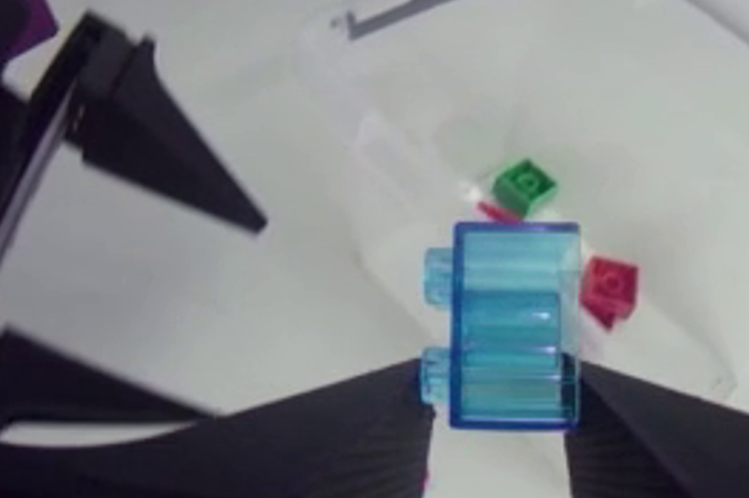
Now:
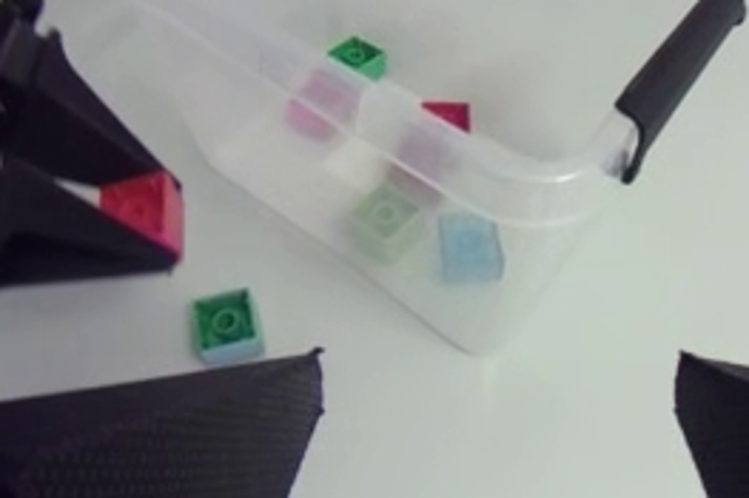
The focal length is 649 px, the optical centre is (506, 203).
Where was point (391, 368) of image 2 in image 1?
out of view
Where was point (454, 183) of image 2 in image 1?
hidden
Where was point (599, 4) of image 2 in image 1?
out of view
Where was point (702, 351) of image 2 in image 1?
out of view
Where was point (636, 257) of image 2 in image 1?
out of view
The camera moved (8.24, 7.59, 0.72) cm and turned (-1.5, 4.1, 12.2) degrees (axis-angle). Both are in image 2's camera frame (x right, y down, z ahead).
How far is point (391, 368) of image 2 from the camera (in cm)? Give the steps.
Same point in image 1: out of view, so can't triangulate
Depth ≈ 32.3 cm
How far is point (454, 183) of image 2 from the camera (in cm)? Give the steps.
Same point in image 1: hidden, so can't triangulate
Depth ≈ 18.5 cm
